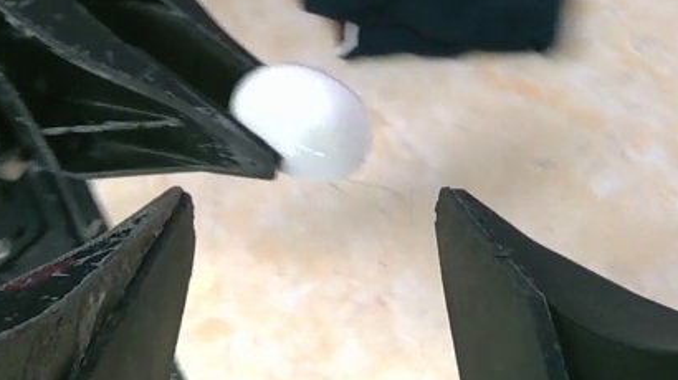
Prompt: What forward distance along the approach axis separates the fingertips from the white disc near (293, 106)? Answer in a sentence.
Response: Projected onto the approach axis, the distance from the fingertips to the white disc near (293, 106) comes to 2.2 inches.

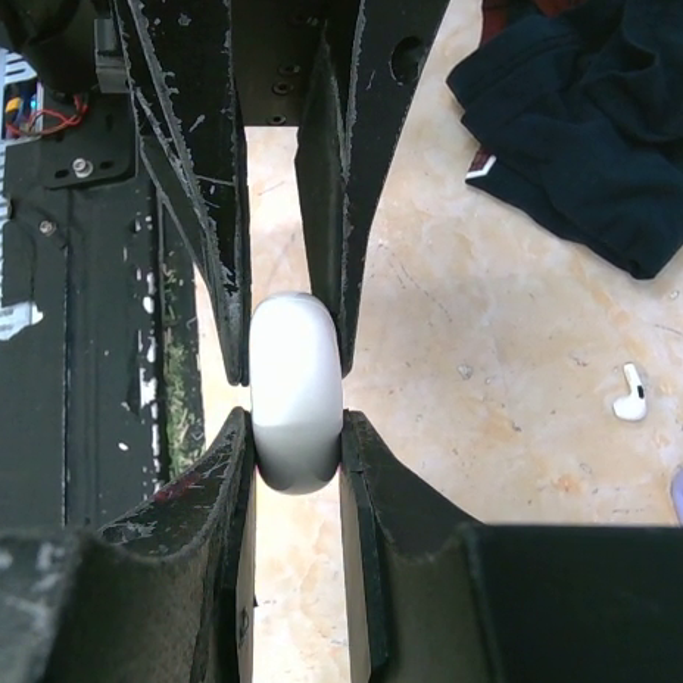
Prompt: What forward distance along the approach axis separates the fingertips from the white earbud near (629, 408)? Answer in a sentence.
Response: Projected onto the approach axis, the distance from the fingertips to the white earbud near (629, 408) comes to 3.8 inches.

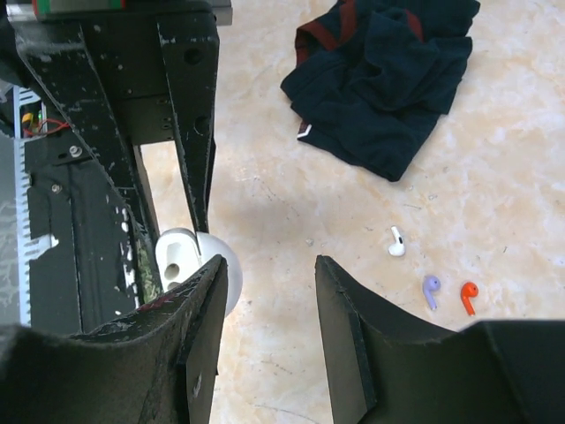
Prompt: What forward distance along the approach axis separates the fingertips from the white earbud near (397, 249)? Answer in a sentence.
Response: Projected onto the approach axis, the distance from the fingertips to the white earbud near (397, 249) comes to 4.9 inches.

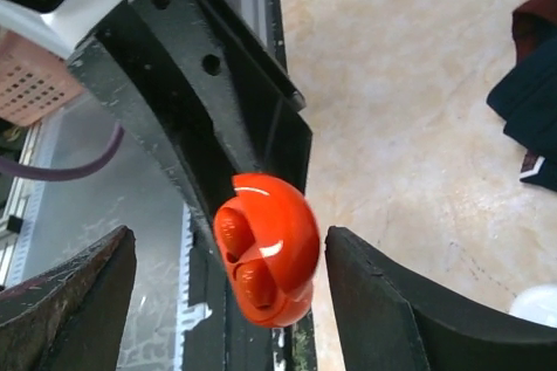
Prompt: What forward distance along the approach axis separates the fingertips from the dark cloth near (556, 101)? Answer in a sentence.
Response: Projected onto the approach axis, the distance from the fingertips to the dark cloth near (556, 101) comes to 6.1 inches.

